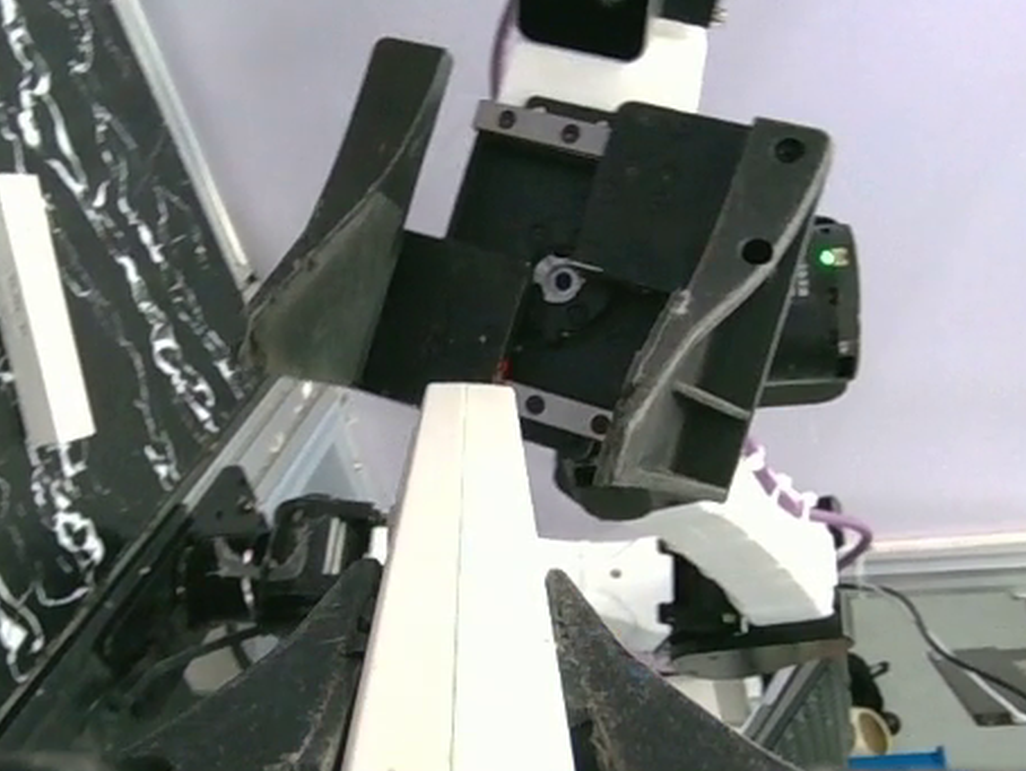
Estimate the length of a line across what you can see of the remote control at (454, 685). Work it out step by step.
Physical size ≈ 1.8 cm
Endpoints: (360, 685), (559, 685)
Size in the image = 559 - 360 = 199 px
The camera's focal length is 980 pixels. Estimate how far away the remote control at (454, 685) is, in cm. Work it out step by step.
Depth = focal length × physical size / size in the image = 980 × 1.8 / 199 = 8.9 cm
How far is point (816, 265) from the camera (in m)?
0.329
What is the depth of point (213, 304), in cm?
75.2
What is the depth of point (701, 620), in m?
0.602
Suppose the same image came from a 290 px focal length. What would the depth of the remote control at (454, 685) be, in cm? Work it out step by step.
Depth = focal length × physical size / size in the image = 290 × 1.8 / 199 = 2.6 cm
